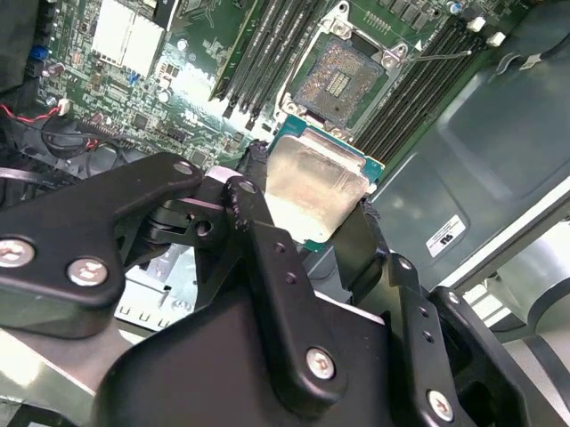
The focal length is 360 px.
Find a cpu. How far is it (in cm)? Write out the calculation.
Pixel: (313, 189)
Edge pixels: (267, 161), (352, 209)
Span in pixels = sqrt((352 - 267)^2 + (209 - 161)^2) = 98 px
Actual span ≈ 4.2 cm
Distance = focal length * actual span / span in pixels = 360 * 4.2 / 98 = 15.4 cm
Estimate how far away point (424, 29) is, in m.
0.26
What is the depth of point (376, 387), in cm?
7.2
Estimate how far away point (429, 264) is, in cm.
24.0
